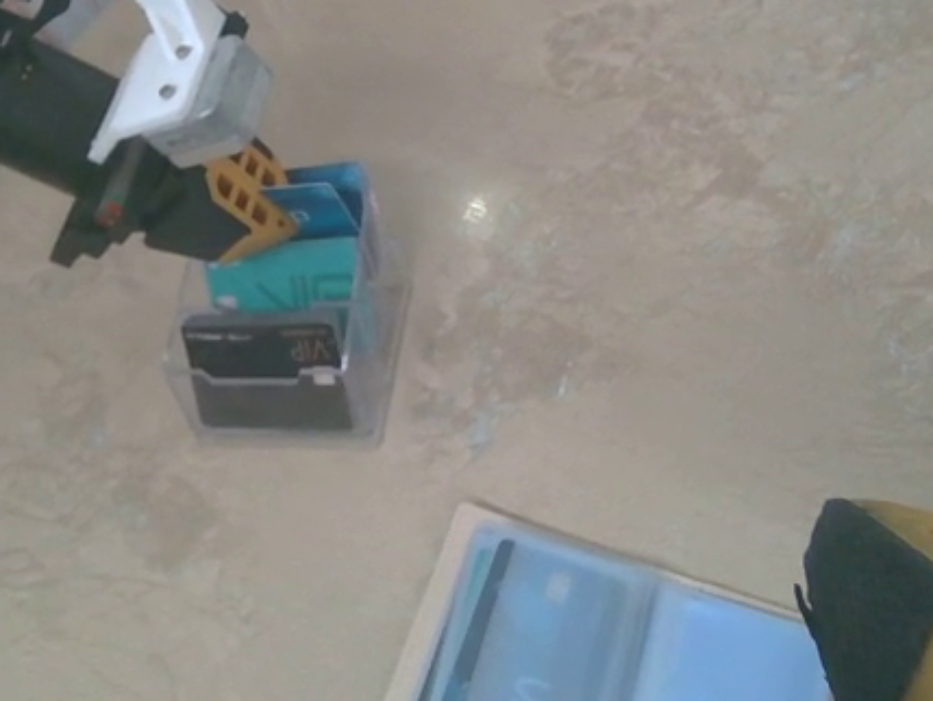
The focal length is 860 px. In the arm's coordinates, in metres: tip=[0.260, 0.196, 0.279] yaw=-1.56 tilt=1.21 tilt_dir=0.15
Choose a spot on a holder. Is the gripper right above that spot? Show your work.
Holder: at (723, 682)
Where the gripper would land: below the image
Offset right in the image ≈ 0.024 m
Offset up in the image ≈ 0.040 m
Image right, in the arm's axes = (cos(yaw), sin(yaw)) = (cos(-1.56), sin(-1.56)) = (0.011, -1.000)
Image up, in the arm's axes = (-sin(yaw), cos(yaw)) = (1.000, 0.011)
Move = offset right · image right + offset up · image up = 0.024 · (0.011, -1.000) + 0.040 · (1.000, 0.011) = (0.040, -0.024) m
Target = tip + move = (0.260, 0.196) + (0.040, -0.024) = (0.300, 0.172) m
Length of the move = √(0.040² + (-0.024)²) = 0.047 m
Lined up (within 0.02 m)? 0.047 ≥ 0.02, so no
